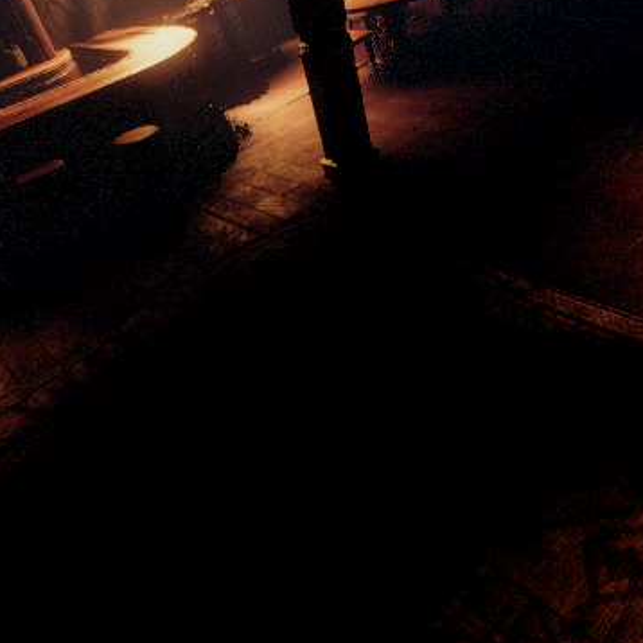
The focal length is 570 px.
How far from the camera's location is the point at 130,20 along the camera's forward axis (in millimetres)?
8069

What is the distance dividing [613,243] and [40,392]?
11.7ft

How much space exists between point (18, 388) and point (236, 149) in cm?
350

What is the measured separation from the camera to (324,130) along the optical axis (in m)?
4.66

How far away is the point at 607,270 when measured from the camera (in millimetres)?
3220

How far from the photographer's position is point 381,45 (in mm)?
8035

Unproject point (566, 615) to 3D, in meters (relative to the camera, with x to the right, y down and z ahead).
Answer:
(0.82, 0.98, 1.84)

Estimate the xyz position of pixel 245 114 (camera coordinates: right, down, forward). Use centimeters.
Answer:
(-90, -247, 706)

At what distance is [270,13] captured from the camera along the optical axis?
929 centimetres

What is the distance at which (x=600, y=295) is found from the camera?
3.07m

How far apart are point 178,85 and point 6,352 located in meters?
3.29

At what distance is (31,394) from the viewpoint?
11.7ft

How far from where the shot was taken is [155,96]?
18.9ft

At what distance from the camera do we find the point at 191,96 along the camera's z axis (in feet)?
20.2

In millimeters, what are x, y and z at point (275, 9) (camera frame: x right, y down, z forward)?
(-703, -4888, 9328)
